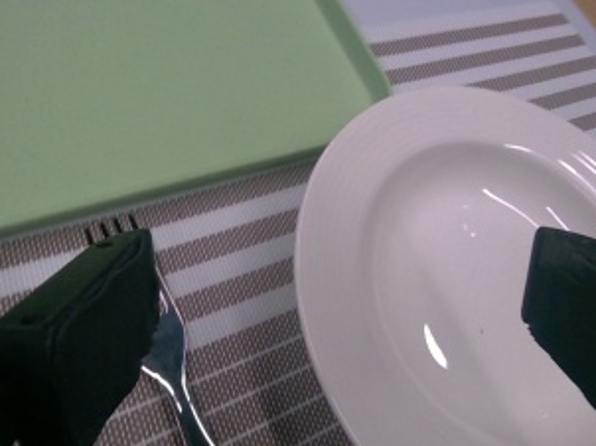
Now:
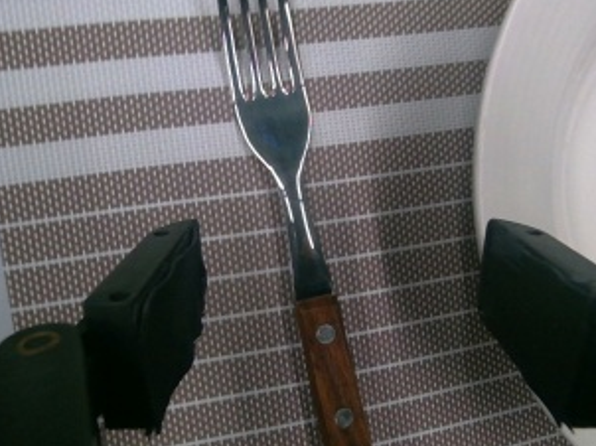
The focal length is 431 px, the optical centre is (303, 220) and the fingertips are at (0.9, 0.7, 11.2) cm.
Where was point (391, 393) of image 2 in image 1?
out of view
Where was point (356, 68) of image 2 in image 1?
[213, 281]
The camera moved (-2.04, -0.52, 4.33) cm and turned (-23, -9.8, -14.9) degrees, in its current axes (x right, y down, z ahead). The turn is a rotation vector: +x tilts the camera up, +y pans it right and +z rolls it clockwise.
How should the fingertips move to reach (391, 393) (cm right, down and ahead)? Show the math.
Match in image 1: out of view, so can't triangulate
Depth by eye ≈ 14.3 cm
Right of the camera = (x - centre x) · depth / focal length = (391 - 303) · 14.3 / 431 = 2.9 cm
Down from the camera = (y - centre y) · depth / focal length = (393 - 220) · 14.3 / 431 = 5.7 cm
From the fingertips = (right, down, depth) - fingertips = (2.9, 5.7, 14.3) - (0.9, 0.7, 11.2) = (2.0, 5.0, 3.1) cm
Between the fingers? no
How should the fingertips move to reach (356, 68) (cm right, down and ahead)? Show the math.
Match in image 1: (213, 281)
Lens distortion: small
Corrected for the turn = (213, 281) rotated by (23, 9.8, 14.9) degrees = (297, 91)
Shift in x = 297 - 356 = -59 px
Pixels from centre = 297 - 303 = -6 px
Depth = (focal length · move right - pixels from centre · move ahead) / shift = (431 · (-2.04) - (-6) · 4.33) / (-59) = (-879.24 - (-25.98)) / (-59) = -853.26 / (-59) = 14.5 cm
Right of the camera = (x - centre x) · depth / focal length = (356 - 303) · 14.5 / 431 = 1.8 cm
Down from the camera = (y - centre y) · depth / focal length = (68 - 220) · 14.5 / 431 = -5.1 cm
From the fingertips = (right, down, depth) - fingertips = (1.8, -5.1, 14.5) - (0.9, 0.7, 11.2) = (0.9, -5.8, 3.3) cm
Between the fingers? no
